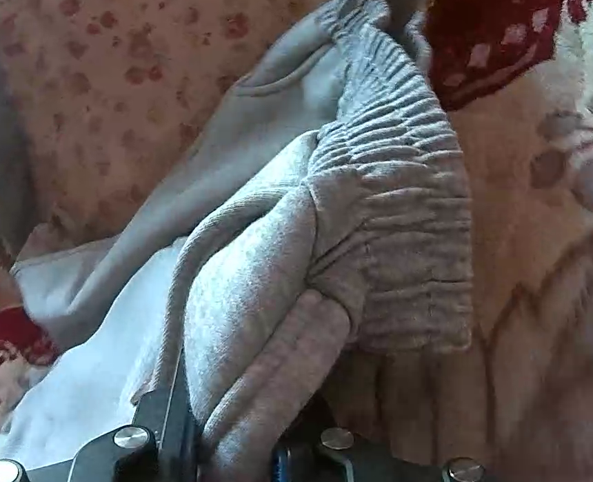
the point at (436, 377) z-depth: 142 millimeters
the point at (488, 20) z-depth: 257 millimeters
the point at (204, 476) z-depth: 80 millimeters
the point at (460, 302) z-depth: 104 millimeters
the point at (52, 276) z-depth: 469 millimeters
the point at (258, 23) z-depth: 359 millimeters
depth of the point at (215, 234): 115 millimeters
range the point at (258, 23) to the point at (488, 20): 209 millimeters
